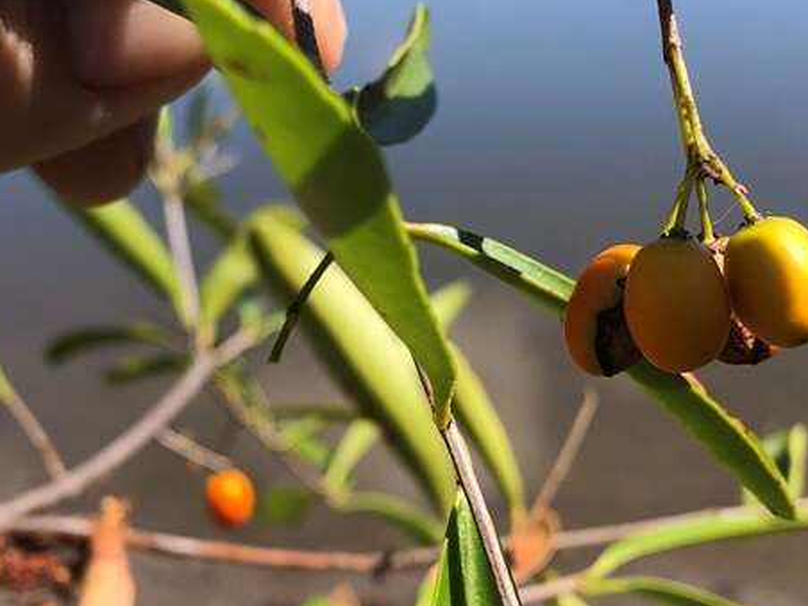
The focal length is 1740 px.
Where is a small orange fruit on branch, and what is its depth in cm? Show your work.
Location: (678, 304)
Endpoints: (669, 236), (685, 372)
Apparent size = √((685 − 669)² + (372 − 236)²) = 137 px
Physical size ≈ 1.1 cm
Depth = focal length × physical size ÷ apparent size = 1740 × 1.1 ÷ 137 = 14.0 cm
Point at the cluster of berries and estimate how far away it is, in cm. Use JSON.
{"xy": [699, 297], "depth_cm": 14.3}
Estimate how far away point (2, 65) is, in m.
0.19
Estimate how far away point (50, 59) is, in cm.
19.1
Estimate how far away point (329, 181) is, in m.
0.11
